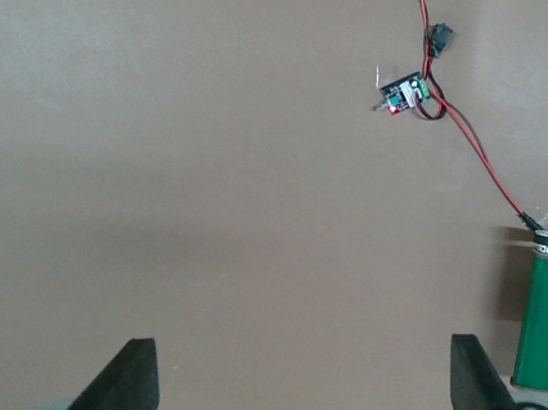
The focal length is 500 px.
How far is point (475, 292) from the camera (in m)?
0.617
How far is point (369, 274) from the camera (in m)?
0.612
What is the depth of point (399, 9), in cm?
58.4
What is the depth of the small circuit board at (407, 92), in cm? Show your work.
Physical span ≈ 6.3 cm
Opposite edges: (376, 106), (426, 85)
Apparent span = √((426 − 376)² + (106 − 85)²) = 54 px
Depth = focal length × physical span ÷ apparent span = 500 × 6.3 ÷ 54 = 58.3 cm
